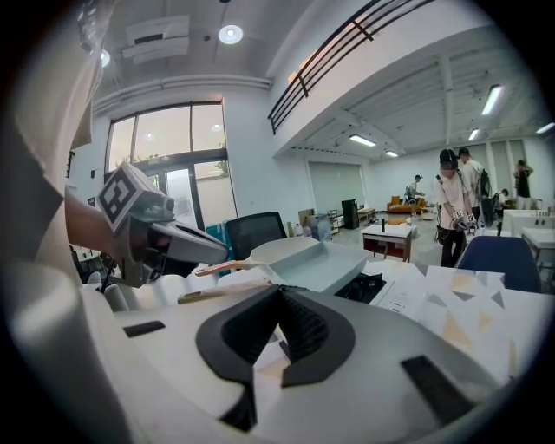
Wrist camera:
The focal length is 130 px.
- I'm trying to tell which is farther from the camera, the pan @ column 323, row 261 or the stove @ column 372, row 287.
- the pan
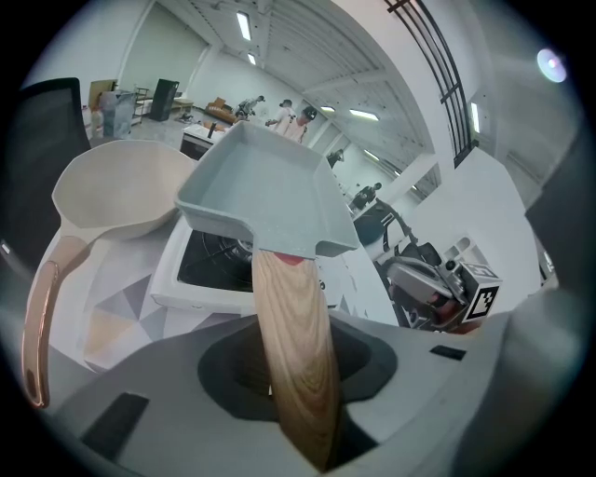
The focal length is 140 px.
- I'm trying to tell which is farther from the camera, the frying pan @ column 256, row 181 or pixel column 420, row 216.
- pixel column 420, row 216
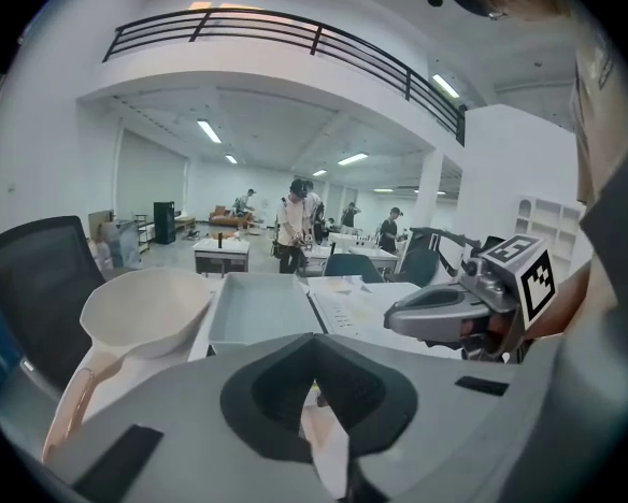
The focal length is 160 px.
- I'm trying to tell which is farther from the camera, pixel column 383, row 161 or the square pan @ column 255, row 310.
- pixel column 383, row 161
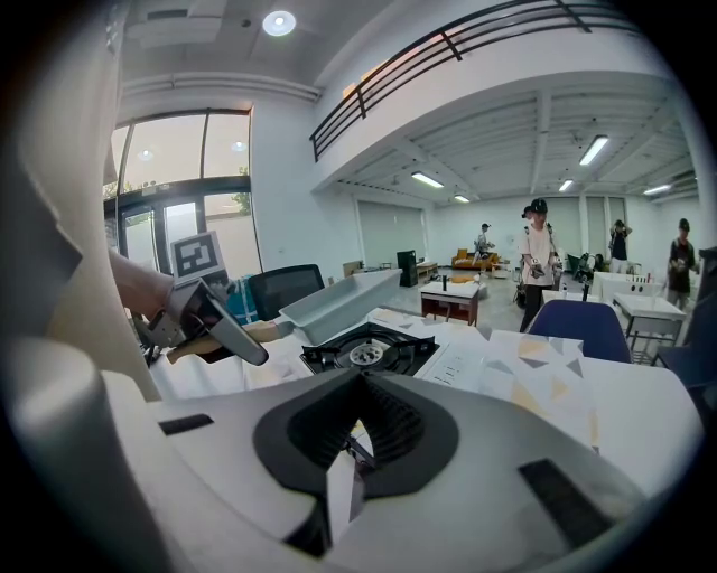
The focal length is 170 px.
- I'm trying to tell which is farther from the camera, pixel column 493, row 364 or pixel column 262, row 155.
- pixel column 262, row 155
